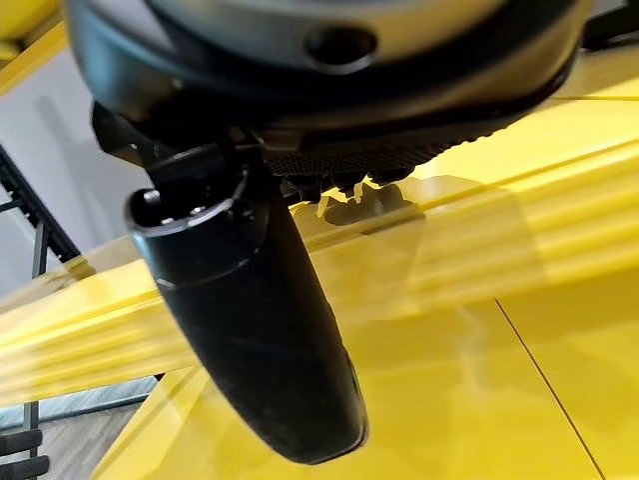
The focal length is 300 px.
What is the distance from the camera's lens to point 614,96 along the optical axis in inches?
6.22

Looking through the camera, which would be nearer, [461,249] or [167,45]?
[167,45]

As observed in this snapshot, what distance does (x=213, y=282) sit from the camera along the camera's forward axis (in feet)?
0.204

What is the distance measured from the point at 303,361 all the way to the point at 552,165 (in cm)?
13.2

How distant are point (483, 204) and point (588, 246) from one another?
0.159 feet

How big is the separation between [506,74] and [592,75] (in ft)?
0.801

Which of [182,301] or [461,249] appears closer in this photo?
[182,301]

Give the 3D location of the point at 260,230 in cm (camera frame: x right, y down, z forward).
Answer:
(-1.2, -0.4, 6.2)

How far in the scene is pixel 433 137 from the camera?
0.061m

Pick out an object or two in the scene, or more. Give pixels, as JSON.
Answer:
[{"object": "yellow shelf board", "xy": [468, 379]}]

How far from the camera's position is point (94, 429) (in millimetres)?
1095

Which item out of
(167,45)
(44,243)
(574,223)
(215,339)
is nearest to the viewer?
(167,45)

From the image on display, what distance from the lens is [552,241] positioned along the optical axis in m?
0.130

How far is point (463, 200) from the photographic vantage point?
0.433 feet

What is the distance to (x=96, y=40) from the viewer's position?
46 mm

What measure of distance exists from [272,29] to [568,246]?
0.147m

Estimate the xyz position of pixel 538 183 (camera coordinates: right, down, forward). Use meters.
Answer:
(0.092, -0.027, 0.125)

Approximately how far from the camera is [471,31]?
0.045 m
